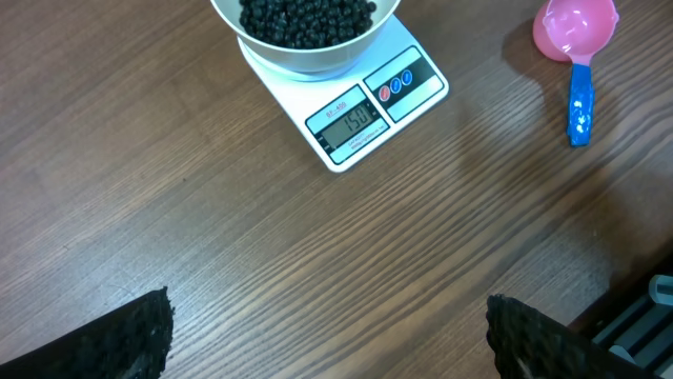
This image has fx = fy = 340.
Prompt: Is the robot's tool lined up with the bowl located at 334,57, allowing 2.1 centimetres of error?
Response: no

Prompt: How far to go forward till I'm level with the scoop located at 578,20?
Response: about 30.7 centimetres

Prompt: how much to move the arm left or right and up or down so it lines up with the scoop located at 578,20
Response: right by 24.0 centimetres and up by 7.6 centimetres

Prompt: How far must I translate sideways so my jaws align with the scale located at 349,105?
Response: right by 1.1 centimetres

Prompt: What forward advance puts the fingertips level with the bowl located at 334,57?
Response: about 22.5 centimetres

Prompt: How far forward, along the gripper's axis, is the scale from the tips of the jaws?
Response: about 26.8 centimetres

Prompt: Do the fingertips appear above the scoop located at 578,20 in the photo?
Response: no

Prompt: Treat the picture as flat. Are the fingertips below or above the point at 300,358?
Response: above

